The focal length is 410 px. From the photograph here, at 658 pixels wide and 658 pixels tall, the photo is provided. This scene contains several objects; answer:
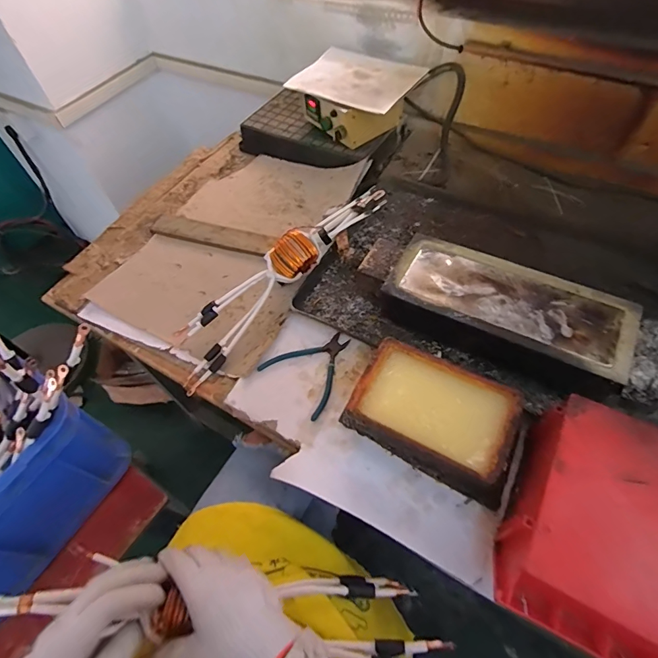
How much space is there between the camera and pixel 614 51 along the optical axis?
723 millimetres

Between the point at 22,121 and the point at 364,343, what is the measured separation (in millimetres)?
1452

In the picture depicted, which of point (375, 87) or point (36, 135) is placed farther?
point (36, 135)

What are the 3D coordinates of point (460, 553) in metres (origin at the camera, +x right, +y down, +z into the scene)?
(0.159, 0.270, 0.493)

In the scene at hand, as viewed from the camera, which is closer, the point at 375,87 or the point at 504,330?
the point at 504,330

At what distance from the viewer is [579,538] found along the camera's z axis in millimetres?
406

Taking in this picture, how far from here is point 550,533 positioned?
40.6 cm

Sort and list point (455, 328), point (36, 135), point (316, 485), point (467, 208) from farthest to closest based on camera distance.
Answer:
point (36, 135)
point (467, 208)
point (455, 328)
point (316, 485)

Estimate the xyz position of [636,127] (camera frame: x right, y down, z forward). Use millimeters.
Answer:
(603, -395, 785)

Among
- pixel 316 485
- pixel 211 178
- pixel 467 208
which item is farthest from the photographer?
pixel 211 178

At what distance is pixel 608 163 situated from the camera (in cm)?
85.1

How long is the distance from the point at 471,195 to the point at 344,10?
0.540 metres

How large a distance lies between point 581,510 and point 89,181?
180.1 cm

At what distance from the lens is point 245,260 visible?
2.752ft

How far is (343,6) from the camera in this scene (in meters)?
0.943

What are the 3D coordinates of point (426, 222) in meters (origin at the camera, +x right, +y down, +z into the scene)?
(0.200, -0.217, 0.824)

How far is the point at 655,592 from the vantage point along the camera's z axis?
1.204ft

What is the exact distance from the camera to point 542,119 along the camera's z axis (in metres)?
0.859

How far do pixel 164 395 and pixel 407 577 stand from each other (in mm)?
1026

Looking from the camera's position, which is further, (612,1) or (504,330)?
(612,1)

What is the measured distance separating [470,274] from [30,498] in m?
0.684

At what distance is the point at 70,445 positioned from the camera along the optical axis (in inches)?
22.15

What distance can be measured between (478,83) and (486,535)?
88.3cm
